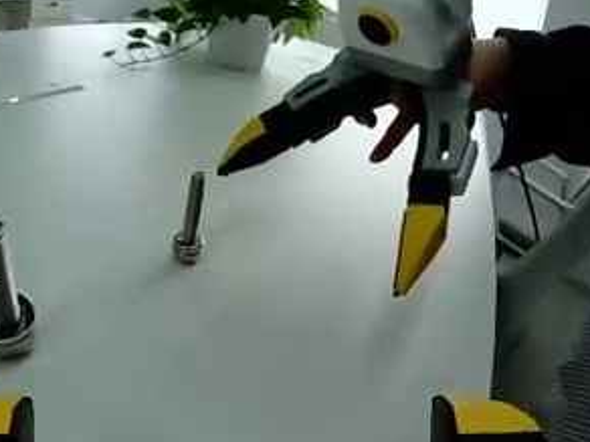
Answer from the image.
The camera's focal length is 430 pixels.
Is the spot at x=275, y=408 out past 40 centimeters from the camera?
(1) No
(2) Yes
(1) No
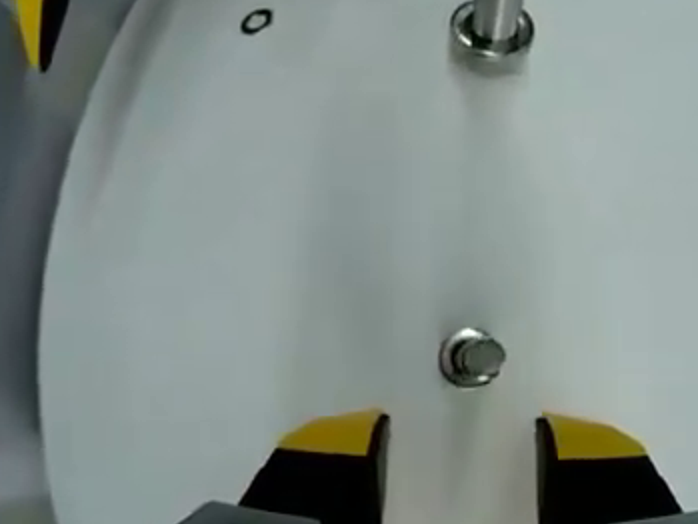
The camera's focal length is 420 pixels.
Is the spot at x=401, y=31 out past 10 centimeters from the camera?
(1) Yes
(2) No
(1) Yes
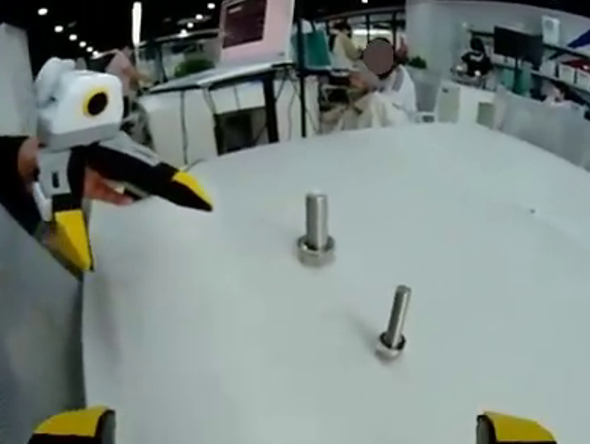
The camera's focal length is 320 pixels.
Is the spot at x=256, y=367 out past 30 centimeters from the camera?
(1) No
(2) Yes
(1) No
